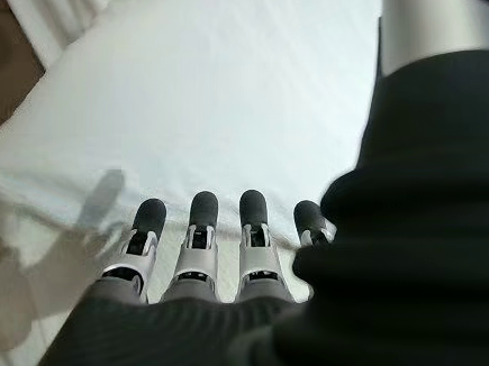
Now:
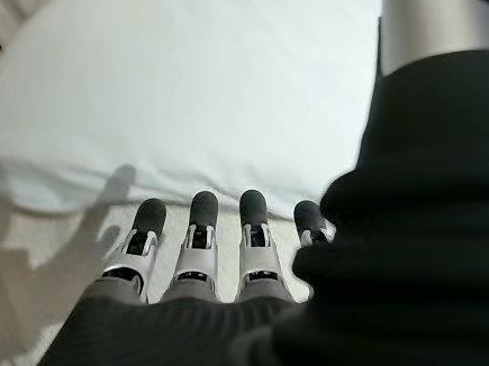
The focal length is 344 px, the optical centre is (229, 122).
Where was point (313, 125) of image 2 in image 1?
[330, 153]
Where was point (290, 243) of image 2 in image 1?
hidden
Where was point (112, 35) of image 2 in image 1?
[149, 55]
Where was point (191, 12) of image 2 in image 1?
[222, 38]
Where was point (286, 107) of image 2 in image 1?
[305, 134]
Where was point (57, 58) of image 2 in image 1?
[98, 74]
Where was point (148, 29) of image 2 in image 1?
[182, 52]
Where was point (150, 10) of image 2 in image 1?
[184, 34]
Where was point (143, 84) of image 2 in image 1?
[174, 104]
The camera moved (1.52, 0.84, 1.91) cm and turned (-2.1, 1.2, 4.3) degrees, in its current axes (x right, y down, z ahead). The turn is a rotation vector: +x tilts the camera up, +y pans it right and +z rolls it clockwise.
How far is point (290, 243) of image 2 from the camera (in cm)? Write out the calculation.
Match in image 1: hidden, so can't triangulate
Estimated depth ~ 29.1 cm
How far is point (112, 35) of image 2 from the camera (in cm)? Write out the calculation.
Match in image 1: (149, 55)
Lens distortion: small
With the camera's turn undone = (149, 55) rotated by (2.1, -1.2, -4.3) degrees = (135, 48)
Parallax in x = 135 - 112 = 23 px
Pixels from centre = 135 - 229 = -94 px
Depth = (focal length * move right - pixels from centre * move ahead) / parallax = (344 * 1.52 - (-94) * 1.91) / 23 = (522.88 - (-179.54)) / 23 = 702.42 / 23 = 30.5 cm
